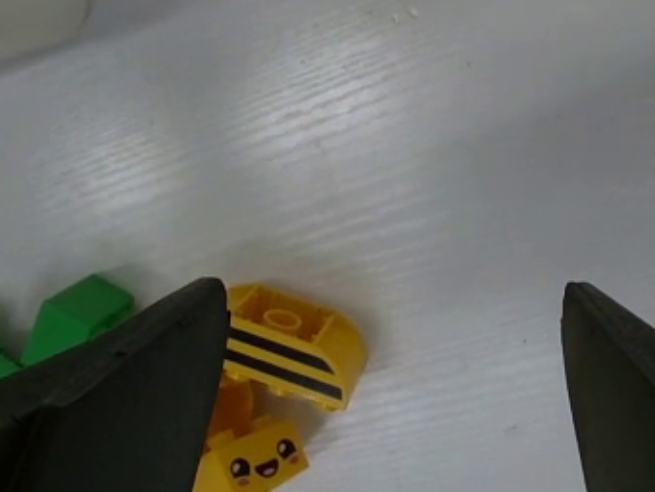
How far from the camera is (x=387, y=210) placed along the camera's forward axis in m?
0.264

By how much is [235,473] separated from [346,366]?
0.170 feet

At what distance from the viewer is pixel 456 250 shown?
261 millimetres

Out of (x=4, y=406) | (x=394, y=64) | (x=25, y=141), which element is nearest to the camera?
(x=4, y=406)

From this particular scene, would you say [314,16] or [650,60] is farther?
[314,16]

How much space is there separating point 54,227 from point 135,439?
0.208 meters

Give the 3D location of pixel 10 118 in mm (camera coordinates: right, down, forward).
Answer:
(-116, -48, 291)

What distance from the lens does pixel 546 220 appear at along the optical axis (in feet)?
0.821

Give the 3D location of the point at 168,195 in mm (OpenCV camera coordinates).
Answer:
(-57, -19, 283)

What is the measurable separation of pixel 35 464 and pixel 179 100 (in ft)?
0.673

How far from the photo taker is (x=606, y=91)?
0.768 feet

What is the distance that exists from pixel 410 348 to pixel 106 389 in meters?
0.187

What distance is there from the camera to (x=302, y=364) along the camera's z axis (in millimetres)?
254

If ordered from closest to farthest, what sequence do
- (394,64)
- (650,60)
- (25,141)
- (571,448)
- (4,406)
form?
(4,406) < (650,60) < (394,64) < (571,448) < (25,141)

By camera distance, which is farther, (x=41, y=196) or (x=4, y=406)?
(x=41, y=196)

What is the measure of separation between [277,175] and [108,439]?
7.00 inches

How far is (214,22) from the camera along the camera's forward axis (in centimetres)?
26.1

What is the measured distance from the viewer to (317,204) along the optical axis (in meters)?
0.270

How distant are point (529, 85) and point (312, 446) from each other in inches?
6.25

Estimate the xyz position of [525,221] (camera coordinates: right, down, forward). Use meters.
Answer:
(0.068, -0.008, 0.252)

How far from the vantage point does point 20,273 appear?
30.8cm

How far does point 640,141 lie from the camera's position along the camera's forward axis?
235 mm

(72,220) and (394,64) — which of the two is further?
(72,220)
